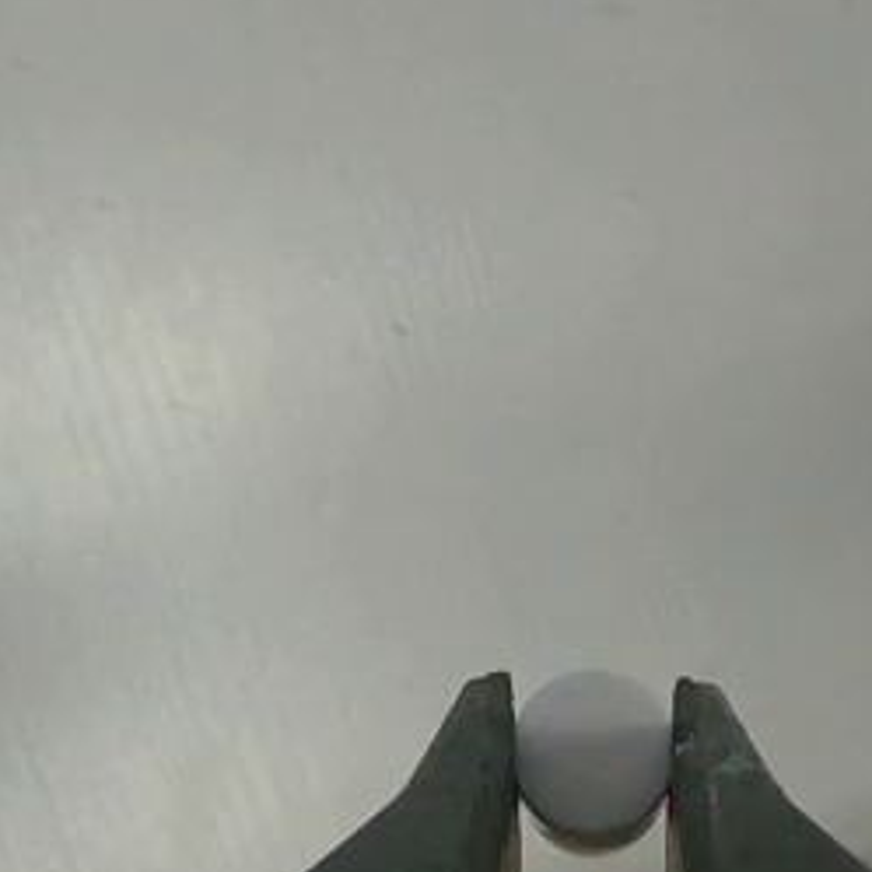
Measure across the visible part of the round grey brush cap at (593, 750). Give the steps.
Physical size ≈ 1.7 cm
Edge pixels: (593, 670), (593, 849)
Size in the image = 849 − 670 = 179 px
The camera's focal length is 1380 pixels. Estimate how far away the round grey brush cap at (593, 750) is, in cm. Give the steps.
Depth = focal length × physical size / size in the image = 1380 × 1.7 / 179 = 13.1 cm
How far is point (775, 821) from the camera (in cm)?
10.4
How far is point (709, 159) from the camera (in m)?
0.34
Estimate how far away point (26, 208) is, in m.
0.24
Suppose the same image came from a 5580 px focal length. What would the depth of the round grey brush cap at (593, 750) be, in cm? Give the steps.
Depth = focal length × physical size / size in the image = 5580 × 1.7 / 179 = 53.0 cm
